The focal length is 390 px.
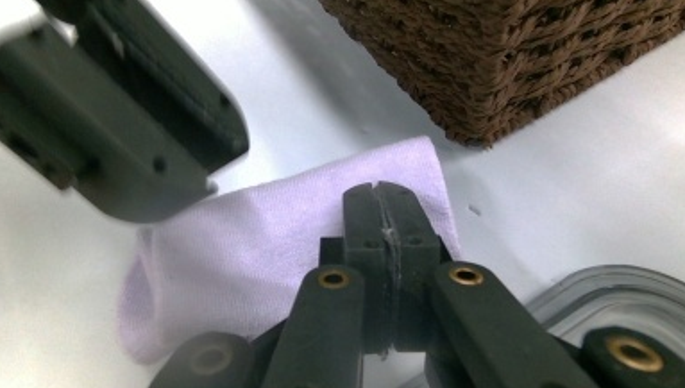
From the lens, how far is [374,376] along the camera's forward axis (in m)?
0.113

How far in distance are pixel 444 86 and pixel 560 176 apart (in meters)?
0.053

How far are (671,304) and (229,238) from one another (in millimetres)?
126

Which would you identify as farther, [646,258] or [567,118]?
[567,118]

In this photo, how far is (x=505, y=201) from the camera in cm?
13.7

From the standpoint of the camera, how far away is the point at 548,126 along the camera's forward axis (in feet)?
0.494

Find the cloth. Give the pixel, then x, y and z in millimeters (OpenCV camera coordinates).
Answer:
[258,247], at (-20, 13, 94)

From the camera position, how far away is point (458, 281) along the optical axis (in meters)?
0.061

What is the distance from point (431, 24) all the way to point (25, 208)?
177 millimetres

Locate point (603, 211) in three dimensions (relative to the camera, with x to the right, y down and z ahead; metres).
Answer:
(0.088, 0.006, 0.130)

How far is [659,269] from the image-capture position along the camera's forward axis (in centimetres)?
11.9

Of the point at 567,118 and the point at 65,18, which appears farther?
the point at 567,118

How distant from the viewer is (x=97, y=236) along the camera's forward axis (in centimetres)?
15.0

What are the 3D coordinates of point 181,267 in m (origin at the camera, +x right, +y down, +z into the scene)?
(-0.039, 0.018, 0.095)

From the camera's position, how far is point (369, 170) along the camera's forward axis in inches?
3.96

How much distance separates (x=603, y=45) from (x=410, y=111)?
0.072 metres

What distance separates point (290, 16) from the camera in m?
0.206

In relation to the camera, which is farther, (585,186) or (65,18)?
(585,186)
